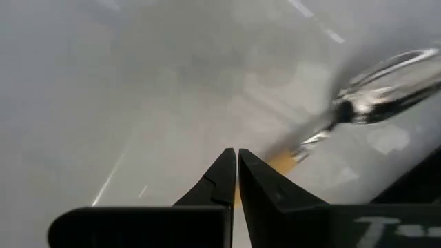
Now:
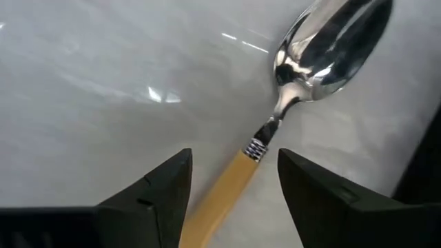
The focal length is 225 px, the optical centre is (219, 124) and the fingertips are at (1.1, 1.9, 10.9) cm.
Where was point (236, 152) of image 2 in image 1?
[285, 148]
